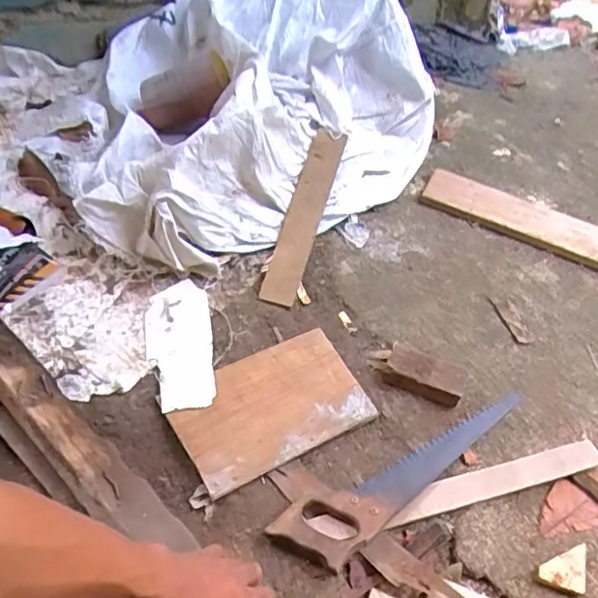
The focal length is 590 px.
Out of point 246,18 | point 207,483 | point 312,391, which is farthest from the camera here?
point 246,18

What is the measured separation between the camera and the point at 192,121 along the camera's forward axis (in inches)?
46.97

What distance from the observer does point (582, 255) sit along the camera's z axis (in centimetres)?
109.4

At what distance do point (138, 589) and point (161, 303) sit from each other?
0.543 meters

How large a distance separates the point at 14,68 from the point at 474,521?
1262 mm

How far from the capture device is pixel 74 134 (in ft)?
3.793

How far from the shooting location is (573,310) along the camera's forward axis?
103.0 centimetres

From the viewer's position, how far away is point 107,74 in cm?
122.7

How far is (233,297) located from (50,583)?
0.626m

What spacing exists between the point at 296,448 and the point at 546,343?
46.7cm

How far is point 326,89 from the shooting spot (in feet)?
4.234

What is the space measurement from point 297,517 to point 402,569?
0.140 metres

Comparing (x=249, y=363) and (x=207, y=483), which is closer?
(x=207, y=483)

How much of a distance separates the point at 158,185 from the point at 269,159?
0.224m

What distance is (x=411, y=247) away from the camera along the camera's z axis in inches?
42.83

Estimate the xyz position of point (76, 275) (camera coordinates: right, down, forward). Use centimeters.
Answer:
(-36.8, -3.9, 97.2)

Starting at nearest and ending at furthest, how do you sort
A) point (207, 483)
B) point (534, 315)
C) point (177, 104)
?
point (207, 483), point (534, 315), point (177, 104)

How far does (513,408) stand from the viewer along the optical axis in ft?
2.898

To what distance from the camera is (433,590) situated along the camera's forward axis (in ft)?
2.303

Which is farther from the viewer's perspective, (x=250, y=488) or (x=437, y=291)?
(x=437, y=291)

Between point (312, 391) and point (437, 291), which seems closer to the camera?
point (312, 391)

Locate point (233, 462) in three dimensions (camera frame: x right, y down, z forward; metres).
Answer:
(-0.087, 0.216, 0.776)

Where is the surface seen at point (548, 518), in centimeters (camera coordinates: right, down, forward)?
(32.8, 28.8, 77.1)
